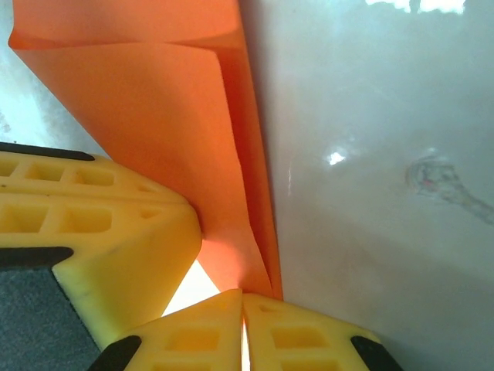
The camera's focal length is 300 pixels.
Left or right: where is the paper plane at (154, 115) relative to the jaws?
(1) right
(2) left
2
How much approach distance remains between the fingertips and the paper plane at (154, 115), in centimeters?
0.8 cm
